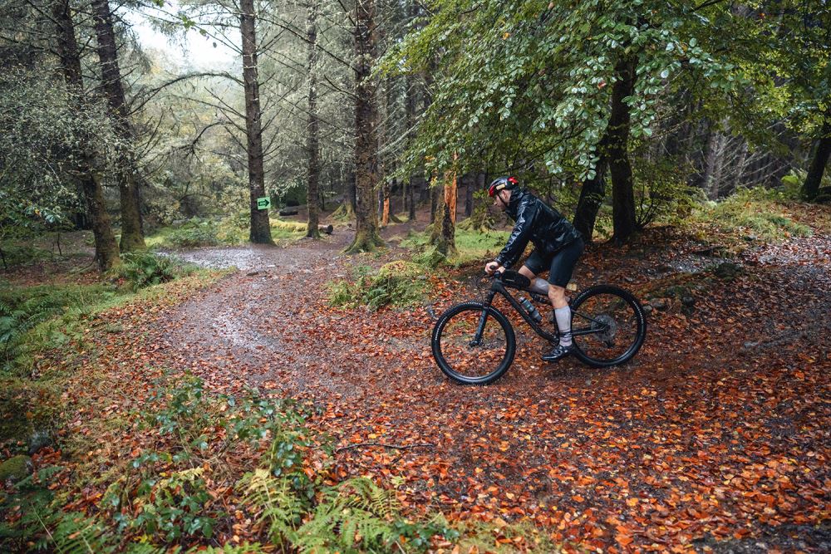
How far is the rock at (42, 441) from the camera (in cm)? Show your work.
Opposite edges: (28, 451), (53, 435)
Physical span ≈ 31.4 cm
Span in pixels = √((53 − 28)² + (451 − 435)²) = 30 px
Focal length ≈ 430 px
Distance = focal length × physical span / span in pixels = 430 × 31.4 / 30 = 450.1 cm
